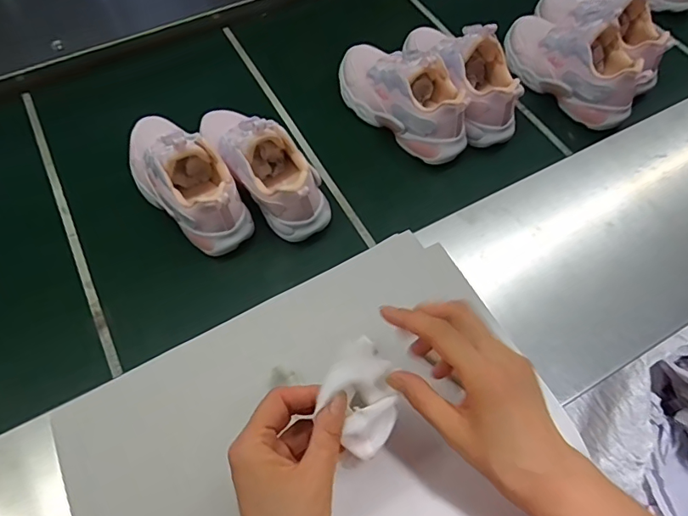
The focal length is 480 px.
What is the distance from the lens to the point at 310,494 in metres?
0.272

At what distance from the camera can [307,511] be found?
0.267 m

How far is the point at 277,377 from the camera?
1.280 ft

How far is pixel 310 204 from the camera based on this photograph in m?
0.534

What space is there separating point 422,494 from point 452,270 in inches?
7.89

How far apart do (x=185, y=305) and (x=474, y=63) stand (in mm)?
490

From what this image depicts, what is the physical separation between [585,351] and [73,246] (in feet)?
1.926

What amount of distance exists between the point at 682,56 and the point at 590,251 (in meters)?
0.430

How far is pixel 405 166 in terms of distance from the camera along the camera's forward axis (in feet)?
2.117

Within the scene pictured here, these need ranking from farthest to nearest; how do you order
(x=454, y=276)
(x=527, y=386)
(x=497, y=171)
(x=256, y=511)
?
(x=497, y=171), (x=454, y=276), (x=527, y=386), (x=256, y=511)

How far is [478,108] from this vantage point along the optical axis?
607mm

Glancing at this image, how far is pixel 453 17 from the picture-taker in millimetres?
1084

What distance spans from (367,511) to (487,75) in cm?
56.7

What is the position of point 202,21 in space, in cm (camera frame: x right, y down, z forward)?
(-23.2, -38.8, 78.0)

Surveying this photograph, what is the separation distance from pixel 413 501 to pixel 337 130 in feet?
1.593

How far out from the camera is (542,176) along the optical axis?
597 mm

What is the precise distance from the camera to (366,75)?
644 mm

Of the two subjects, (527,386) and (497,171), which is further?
(497,171)

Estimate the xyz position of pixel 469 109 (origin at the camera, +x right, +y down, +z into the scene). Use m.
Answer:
(0.162, -0.193, 0.614)

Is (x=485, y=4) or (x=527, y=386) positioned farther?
(x=485, y=4)

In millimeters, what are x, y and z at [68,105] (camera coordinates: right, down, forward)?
(-395, -218, 680)

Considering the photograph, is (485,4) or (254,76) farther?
(485,4)

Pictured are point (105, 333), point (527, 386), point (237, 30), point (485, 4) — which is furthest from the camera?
point (485, 4)
